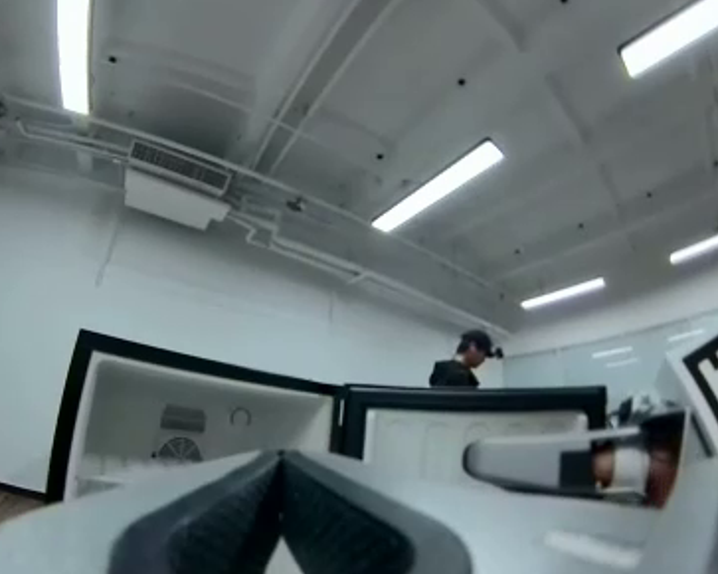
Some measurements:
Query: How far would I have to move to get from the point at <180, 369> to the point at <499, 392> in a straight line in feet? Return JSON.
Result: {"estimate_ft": 1.5}
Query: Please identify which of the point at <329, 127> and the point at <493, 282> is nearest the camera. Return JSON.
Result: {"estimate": "point at <329, 127>"}
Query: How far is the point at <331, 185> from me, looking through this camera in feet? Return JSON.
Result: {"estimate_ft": 10.7}
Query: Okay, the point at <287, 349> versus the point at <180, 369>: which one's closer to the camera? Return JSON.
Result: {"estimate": "point at <180, 369>"}
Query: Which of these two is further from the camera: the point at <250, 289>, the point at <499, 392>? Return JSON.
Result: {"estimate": "point at <250, 289>"}
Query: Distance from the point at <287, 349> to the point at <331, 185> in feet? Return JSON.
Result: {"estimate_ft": 6.1}
